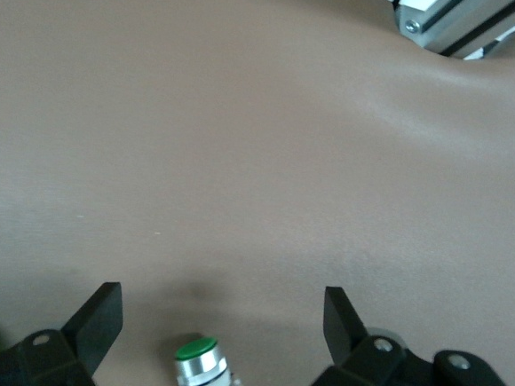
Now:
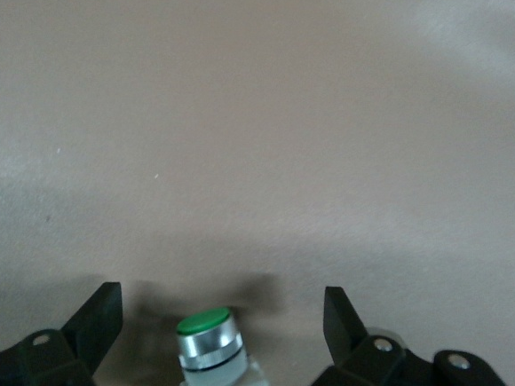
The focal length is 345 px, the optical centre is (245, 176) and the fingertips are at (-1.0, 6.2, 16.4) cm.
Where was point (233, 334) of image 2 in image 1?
[218, 360]
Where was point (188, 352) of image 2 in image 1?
[184, 373]
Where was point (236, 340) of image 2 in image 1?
[220, 363]
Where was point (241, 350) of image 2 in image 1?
[225, 372]
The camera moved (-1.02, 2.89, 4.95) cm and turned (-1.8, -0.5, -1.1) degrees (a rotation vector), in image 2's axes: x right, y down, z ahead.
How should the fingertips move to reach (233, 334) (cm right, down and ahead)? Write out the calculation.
In image 1: (218, 360)
Lens distortion: small
Corrected for the turn = (218, 360) rotated by (1.8, 0.5, 1.1) degrees = (218, 346)
Disparity in x = 218 - 233 = -15 px
Pixels from centre = 218 - 245 = -27 px
Depth = (focal length · move right - pixels from centre · move ahead) / disparity = (345 · (-1.02) - (-27) · 4.95) / (-15) = (-351.9 - (-133.65)) / (-15) = -218.25 / (-15) = 14.6 cm
Right of the camera = (x - centre x) · depth / focal length = (233 - 245) · 14.6 / 345 = -0.5 cm
Down from the camera = (y - centre y) · depth / focal length = (334 - 176) · 14.6 / 345 = 6.7 cm
Offset = (right, down, depth) - fingertips = (-0.5, 6.7, 14.6) - (-1.0, 6.2, 16.4) = (0.5, 0.5, -1.8) cm
Would the fingertips close on that exact spot? yes
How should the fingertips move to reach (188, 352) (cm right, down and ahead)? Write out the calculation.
In image 1: (184, 373)
Lens distortion: small
Corrected for the turn = (184, 373) rotated by (1.8, 0.5, 1.1) degrees = (185, 357)
Disparity in y = 357 - 352 = 5 px, too small to triangulate
Depth by eye ≈ 14.0 cm
Right of the camera = (x - centre x) · depth / focal length = (188 - 245) · 14.0 / 345 = -2.3 cm
Down from the camera = (y - centre y) · depth / focal length = (352 - 176) · 14.0 / 345 = 7.1 cm
Offset = (right, down, depth) - fingertips = (-2.3, 7.1, 14.0) - (-1.0, 6.2, 16.4) = (-1.3, 0.9, -2.4) cm
Would the fingertips close on that exact spot? maybe
